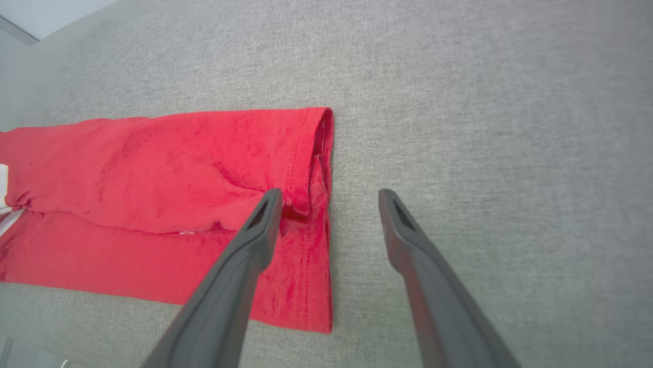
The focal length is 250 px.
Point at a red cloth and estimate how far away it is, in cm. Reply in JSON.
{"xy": [139, 189], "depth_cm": 18.3}
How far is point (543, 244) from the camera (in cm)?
12.3
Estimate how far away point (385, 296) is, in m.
0.137
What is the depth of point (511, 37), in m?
0.159
